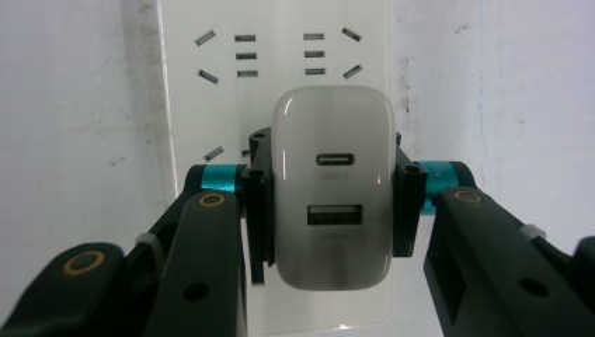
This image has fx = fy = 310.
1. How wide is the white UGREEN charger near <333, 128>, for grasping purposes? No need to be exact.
About 3 cm across.
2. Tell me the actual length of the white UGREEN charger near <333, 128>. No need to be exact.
Around 6 cm, longest side.
